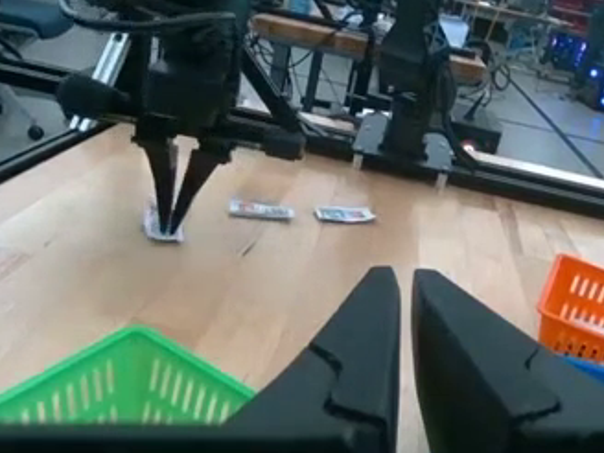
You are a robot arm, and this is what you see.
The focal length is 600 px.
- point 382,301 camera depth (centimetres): 9.0
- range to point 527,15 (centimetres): 382.7
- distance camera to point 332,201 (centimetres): 67.1
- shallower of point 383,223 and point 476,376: point 476,376
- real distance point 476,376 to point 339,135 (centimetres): 78.1
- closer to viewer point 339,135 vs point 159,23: point 159,23
